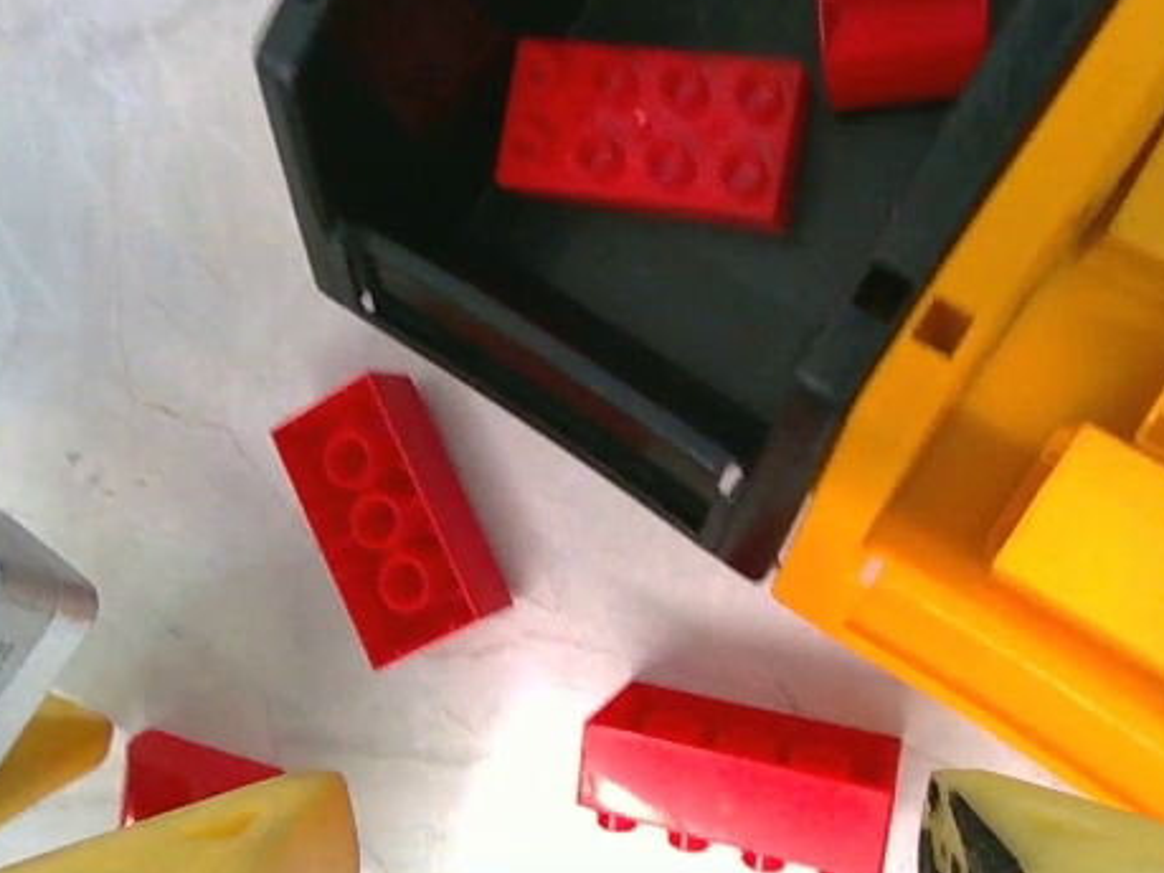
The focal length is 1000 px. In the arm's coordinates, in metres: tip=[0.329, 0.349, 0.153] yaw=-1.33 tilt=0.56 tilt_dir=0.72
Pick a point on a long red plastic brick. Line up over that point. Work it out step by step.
Long red plastic brick: at (779, 787)
Where the gripper would land: (803, 619)
Offset right in the picture ≈ -0.002 m
Offset up in the picture ≈ -0.029 m
Picture right, in the arm's axes = (cos(yaw), sin(yaw)) = (cos(-1.33), sin(-1.33)) = (0.238, -0.971)
Picture up, in the arm's axes = (-sin(yaw), cos(yaw)) = (0.971, 0.238)
Move = offset right * picture right + offset up * picture up = -0.002 * (0.238, -0.971) + (-0.029) * (0.971, 0.238) = (-0.029, -0.005) m
New position = tip + move = (0.329, 0.349) + (-0.029, -0.005) = (0.300, 0.344) m
Distance to move = sqrt((-0.029)^2 + (-0.005)^2) = 0.029 m
Lined up to begin with (within 0.02 m)? 0.029 >= 0.02, so no
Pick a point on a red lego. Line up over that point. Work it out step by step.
Red lego: at (396, 529)
Where the gripper would land: (803, 619)
Offset right in the picture ≈ -0.092 m
Offset up in the picture ≈ 0.022 m
Picture right, in the arm's axes = (cos(yaw), sin(yaw)) = (cos(-1.33), sin(-1.33)) = (0.238, -0.971)
Picture up, in the arm's axes = (-sin(yaw), cos(yaw)) = (0.971, 0.238)
Move = offset right * picture right + offset up * picture up = -0.092 * (0.238, -0.971) + 0.022 * (0.971, 0.238) = (-0.001, 0.095) m
New position = tip + move = (0.329, 0.349) + (-0.001, 0.095) = (0.328, 0.444) m
Distance to move = sqrt((-0.001)^2 + 0.095^2) = 0.095 m
Lined up to begin with (within 0.02 m)? 0.095 >= 0.02, so no
